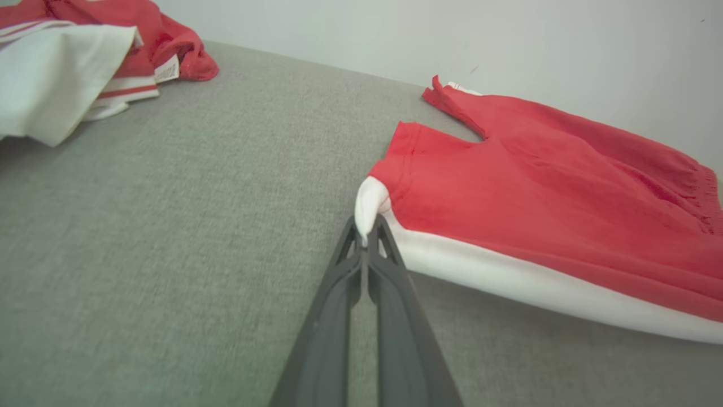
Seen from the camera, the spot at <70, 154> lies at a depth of 156 mm.
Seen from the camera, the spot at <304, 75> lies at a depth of 292 mm.
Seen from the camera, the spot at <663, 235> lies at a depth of 209 mm.
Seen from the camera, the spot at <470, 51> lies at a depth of 491 mm.
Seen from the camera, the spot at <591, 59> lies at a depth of 499 mm.
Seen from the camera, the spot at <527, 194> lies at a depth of 208 mm.
